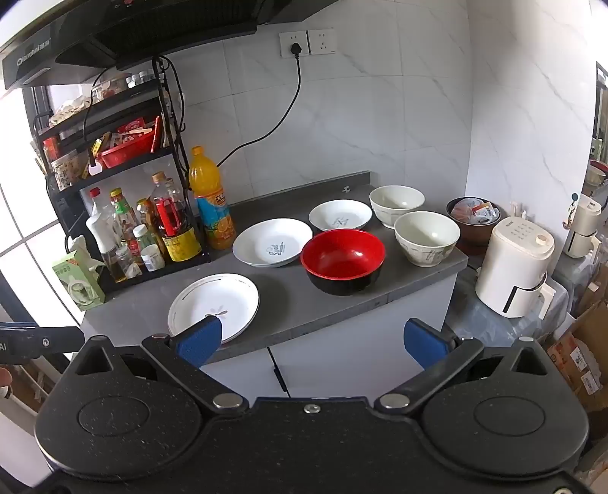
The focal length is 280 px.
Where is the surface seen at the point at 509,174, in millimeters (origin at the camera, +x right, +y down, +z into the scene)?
(820, -322, 921)

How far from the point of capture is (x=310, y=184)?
0.94 metres

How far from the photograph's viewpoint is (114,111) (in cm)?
58.5

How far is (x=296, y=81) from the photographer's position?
0.75m

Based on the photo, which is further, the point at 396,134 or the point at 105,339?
the point at 396,134

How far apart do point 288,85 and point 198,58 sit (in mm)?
289

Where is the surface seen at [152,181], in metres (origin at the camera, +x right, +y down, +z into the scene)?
(-0.493, -0.220, 0.750)

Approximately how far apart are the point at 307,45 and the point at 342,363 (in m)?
0.91

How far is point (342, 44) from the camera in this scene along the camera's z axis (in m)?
0.71

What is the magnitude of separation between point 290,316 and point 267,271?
158 mm

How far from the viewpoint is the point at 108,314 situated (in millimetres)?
589

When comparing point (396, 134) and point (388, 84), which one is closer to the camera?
point (388, 84)

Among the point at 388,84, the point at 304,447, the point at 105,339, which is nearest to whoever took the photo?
the point at 304,447

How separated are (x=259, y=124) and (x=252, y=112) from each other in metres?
0.04

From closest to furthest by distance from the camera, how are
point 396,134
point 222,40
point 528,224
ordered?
point 222,40, point 528,224, point 396,134

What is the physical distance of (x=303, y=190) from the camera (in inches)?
36.75

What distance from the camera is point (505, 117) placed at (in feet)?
2.74

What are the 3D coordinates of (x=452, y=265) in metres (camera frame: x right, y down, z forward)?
(0.329, 0.033, 0.598)

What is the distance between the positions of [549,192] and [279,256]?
0.99 metres

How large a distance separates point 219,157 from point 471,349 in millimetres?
856

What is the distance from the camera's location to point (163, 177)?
24.34 inches

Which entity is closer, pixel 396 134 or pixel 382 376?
pixel 382 376

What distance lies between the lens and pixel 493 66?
2.509 feet
